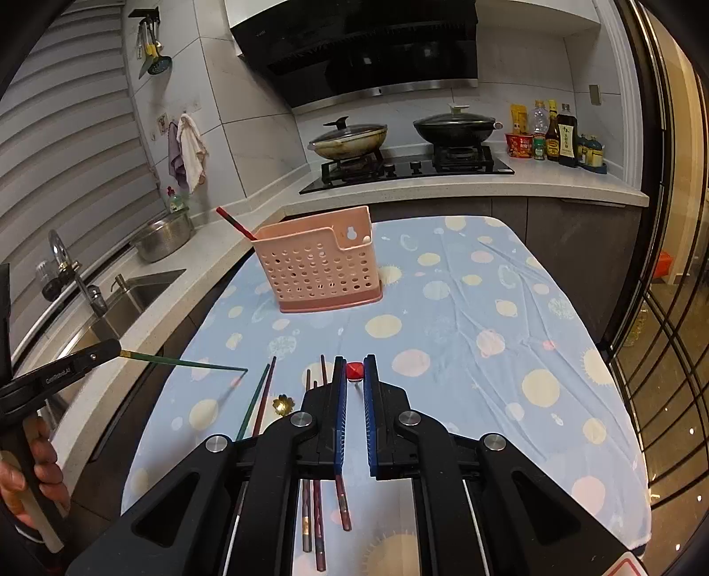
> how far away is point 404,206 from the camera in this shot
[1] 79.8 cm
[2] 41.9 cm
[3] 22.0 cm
1
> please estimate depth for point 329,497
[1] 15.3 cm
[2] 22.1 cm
2
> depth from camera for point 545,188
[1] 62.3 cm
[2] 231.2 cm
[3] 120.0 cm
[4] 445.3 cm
1
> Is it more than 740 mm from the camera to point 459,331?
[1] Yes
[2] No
2
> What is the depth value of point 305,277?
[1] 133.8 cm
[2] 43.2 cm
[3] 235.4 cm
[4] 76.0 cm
2
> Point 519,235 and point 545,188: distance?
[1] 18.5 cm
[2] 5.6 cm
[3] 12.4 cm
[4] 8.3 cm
1
